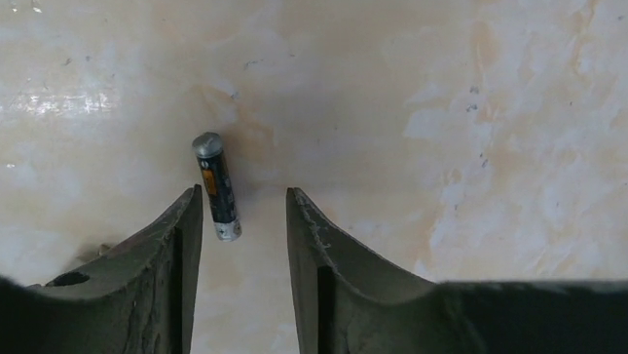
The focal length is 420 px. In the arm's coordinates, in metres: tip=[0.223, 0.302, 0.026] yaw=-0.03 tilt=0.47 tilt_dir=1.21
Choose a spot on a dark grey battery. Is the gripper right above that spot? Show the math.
Dark grey battery: pixel (207, 145)
Spot straight below the gripper: (239, 179)
Offset right in the picture ≈ -0.012 m
Offset up in the picture ≈ 0.018 m
Picture right, in the arm's axes = (cos(yaw), sin(yaw)) = (cos(-0.03), sin(-0.03)) = (1.000, -0.030)
Picture up, in the arm's axes = (-sin(yaw), cos(yaw)) = (0.030, 1.000)
Move = offset right × picture right + offset up × picture up = -0.012 × (1.000, -0.030) + 0.018 × (0.030, 1.000) = (-0.011, 0.018) m
Goal = tip + move = (0.223, 0.302) + (-0.011, 0.018) = (0.212, 0.320) m
Distance to move = √((-0.011)² + 0.018²) = 0.021 m
Lined up (within 0.02 m)? 0.021 ≥ 0.02, so no
